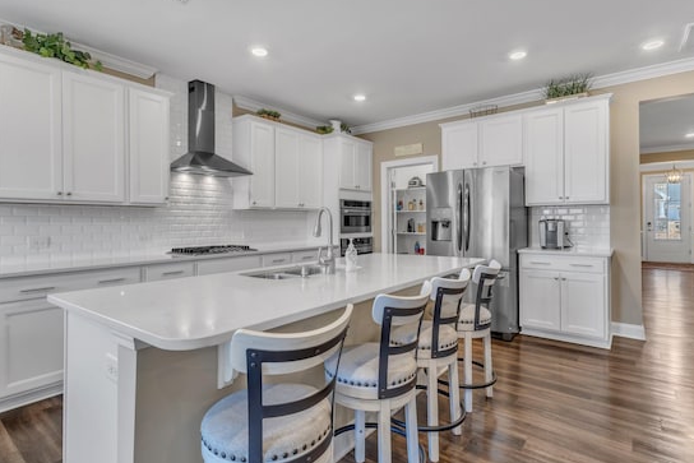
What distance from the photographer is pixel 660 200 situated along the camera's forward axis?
10.0 metres

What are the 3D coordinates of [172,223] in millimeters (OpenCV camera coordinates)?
(-1876, -84, 4124)

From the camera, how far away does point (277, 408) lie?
1085 mm

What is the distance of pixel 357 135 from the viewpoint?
6326mm

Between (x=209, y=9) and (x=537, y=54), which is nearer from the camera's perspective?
(x=209, y=9)

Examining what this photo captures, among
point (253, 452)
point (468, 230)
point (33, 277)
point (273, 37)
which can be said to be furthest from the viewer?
point (468, 230)

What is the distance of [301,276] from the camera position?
93.2 inches

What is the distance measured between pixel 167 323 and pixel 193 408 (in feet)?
1.33

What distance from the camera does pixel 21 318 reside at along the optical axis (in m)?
2.60

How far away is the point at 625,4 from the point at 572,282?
245cm

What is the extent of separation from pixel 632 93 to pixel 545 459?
12.8 feet

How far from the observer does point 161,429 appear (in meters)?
1.31

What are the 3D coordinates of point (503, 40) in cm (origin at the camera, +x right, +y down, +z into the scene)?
(134, -164, 331)

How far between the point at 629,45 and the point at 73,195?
4.92 metres

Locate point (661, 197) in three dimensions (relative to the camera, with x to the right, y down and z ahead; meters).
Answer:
(8.15, -0.90, 10.03)

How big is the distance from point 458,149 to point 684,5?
2.38 meters

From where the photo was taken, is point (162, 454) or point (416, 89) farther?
point (416, 89)

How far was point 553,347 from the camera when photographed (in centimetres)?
381

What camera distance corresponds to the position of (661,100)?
400 cm

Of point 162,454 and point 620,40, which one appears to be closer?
point 162,454

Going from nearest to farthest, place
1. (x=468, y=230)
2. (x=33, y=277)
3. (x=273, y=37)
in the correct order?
(x=33, y=277) < (x=273, y=37) < (x=468, y=230)

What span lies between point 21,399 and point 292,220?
354cm

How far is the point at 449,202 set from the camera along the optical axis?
4.56 m
